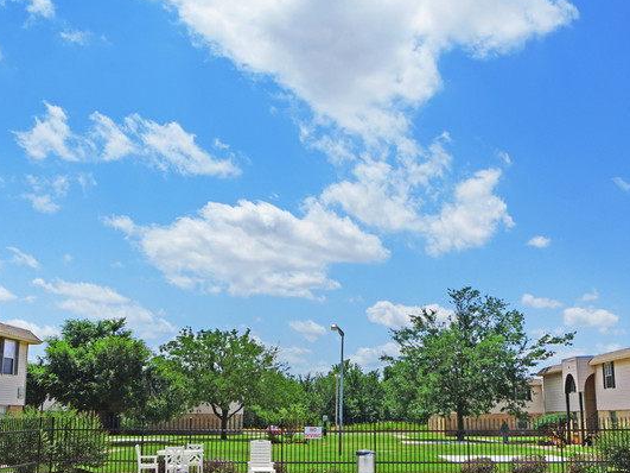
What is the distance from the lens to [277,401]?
42.2m

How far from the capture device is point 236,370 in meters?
40.4

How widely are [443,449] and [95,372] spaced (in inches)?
1031

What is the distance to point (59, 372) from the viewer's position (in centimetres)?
5097

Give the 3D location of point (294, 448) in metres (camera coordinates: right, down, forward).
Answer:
(-0.77, 8.32, 32.65)

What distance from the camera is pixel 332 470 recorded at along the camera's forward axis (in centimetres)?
2413

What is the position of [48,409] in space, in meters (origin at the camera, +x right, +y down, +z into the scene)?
(-17.71, 11.45, 55.67)

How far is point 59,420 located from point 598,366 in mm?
32343

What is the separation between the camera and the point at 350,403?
67.4 metres

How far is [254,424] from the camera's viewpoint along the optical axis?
189 ft

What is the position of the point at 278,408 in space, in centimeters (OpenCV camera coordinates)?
(-191, 902, 4368)

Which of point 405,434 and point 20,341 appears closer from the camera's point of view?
point 20,341

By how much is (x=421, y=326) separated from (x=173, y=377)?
14.9 meters

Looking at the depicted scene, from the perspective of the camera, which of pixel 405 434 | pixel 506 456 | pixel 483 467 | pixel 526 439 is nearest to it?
pixel 483 467

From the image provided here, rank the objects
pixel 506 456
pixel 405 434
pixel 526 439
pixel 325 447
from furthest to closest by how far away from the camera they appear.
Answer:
pixel 405 434 → pixel 526 439 → pixel 325 447 → pixel 506 456

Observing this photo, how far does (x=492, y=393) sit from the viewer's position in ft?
146

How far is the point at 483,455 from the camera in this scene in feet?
89.3

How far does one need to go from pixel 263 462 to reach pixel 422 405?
80.9 ft

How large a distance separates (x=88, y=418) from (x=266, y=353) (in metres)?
19.7

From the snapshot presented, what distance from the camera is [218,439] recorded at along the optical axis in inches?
1539

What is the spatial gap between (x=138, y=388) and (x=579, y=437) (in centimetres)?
2714

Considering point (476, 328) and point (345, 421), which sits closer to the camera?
point (476, 328)

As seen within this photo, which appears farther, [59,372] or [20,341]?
[59,372]
